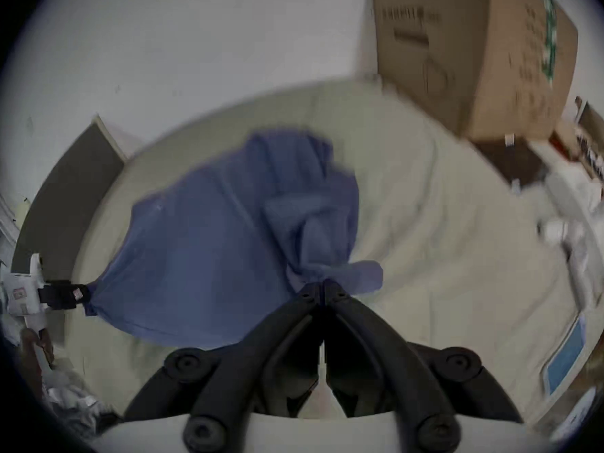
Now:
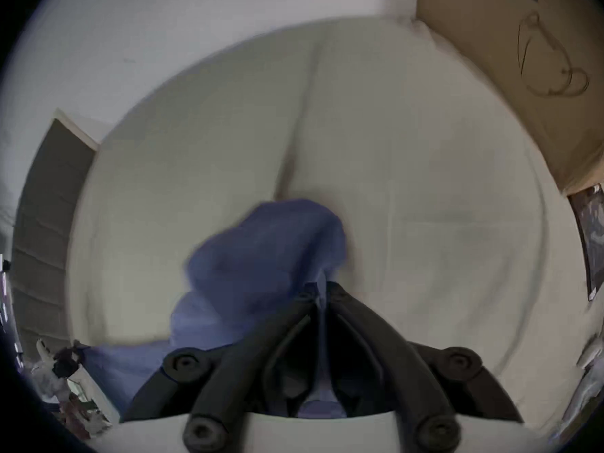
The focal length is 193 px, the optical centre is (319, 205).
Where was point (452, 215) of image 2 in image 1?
[371, 137]
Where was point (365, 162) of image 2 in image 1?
[333, 127]
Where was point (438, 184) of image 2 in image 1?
[364, 130]
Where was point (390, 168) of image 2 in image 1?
[343, 127]
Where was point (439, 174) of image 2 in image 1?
[365, 127]
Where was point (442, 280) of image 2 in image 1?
[368, 154]
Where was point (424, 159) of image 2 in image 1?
[358, 124]
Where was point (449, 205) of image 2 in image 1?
[369, 134]
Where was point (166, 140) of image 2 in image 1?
[222, 131]
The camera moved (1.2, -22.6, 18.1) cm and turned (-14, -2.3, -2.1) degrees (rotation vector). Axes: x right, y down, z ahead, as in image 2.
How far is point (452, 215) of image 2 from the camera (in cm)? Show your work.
Match in image 1: (371, 137)
Lens distortion: too large to triangulate
Depth: about 13.8 cm
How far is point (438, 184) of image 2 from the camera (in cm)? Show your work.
Match in image 1: (364, 130)
Lens distortion: too large to triangulate
Depth: about 15.1 cm
